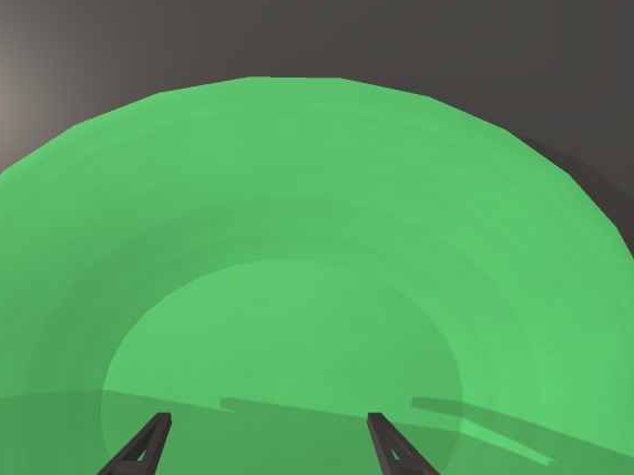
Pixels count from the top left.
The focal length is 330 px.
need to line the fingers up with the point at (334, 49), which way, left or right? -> Right
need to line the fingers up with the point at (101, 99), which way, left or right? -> Left
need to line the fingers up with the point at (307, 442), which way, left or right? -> Right
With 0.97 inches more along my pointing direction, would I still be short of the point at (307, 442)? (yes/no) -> No
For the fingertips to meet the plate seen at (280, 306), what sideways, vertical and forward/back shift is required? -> 0.1 inches to the right, 1.3 inches up and 0.4 inches forward
